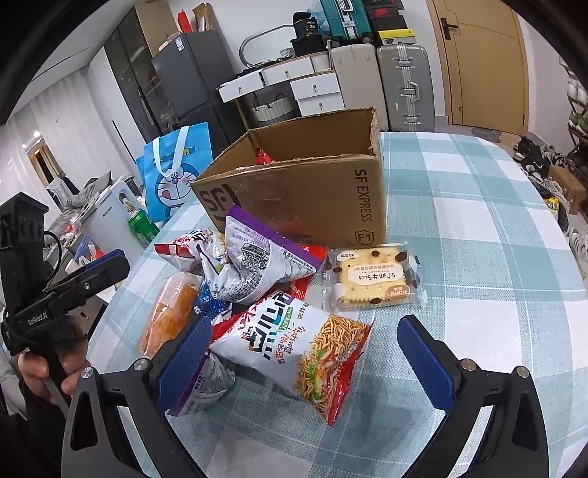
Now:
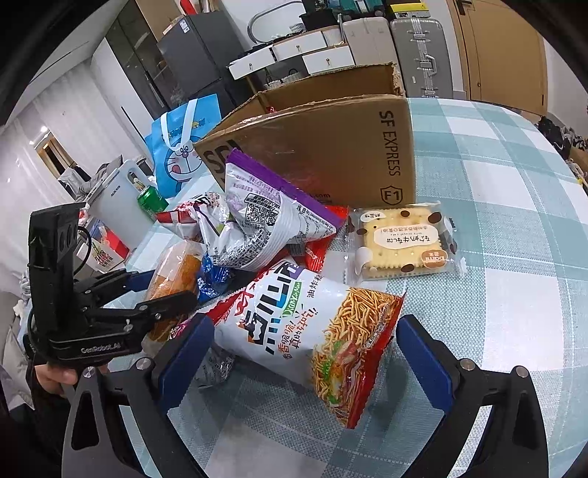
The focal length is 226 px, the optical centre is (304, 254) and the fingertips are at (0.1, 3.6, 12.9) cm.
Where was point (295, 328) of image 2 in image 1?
[288, 339]
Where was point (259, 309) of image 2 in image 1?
[259, 325]
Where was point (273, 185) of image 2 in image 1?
[264, 234]
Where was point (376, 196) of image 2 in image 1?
[351, 237]
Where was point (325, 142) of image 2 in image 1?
[308, 193]
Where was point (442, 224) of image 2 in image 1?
[407, 262]
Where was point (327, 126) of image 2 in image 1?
[311, 180]
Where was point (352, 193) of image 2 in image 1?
[330, 234]
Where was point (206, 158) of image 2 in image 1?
[201, 196]
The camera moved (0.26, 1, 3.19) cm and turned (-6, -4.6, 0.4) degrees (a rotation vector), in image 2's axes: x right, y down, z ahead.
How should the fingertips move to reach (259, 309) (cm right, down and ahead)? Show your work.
Same point in image 1: (259, 325)
Lens distortion: too large to triangulate
Depth by eye ≈ 11.6 cm
Right of the camera = (x - centre x) × depth / focal length = (259 - 304) × 11.6 / 226 = -2.3 cm
Down from the camera = (y - centre y) × depth / focal length = (309 - 254) × 11.6 / 226 = 2.8 cm
Offset = (right, down, depth) - fingertips = (-2.3, 2.8, 11.6) - (0.1, 3.6, 12.9) = (-2.4, -0.8, -1.3) cm
Is that point where the fingertips would close? maybe
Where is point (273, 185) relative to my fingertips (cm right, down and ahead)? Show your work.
Same point in image 1: (264, 234)
Lens distortion: too large to triangulate
Depth by eye ≈ 13.0 cm
Right of the camera ≈ -1.9 cm
Down from the camera ≈ -4.1 cm
Offset = (right, down, depth) - fingertips = (-1.9, -4.1, 13.0) - (0.1, 3.6, 12.9) = (-2.0, -7.7, 0.1) cm
Is that point where the fingertips would close? no
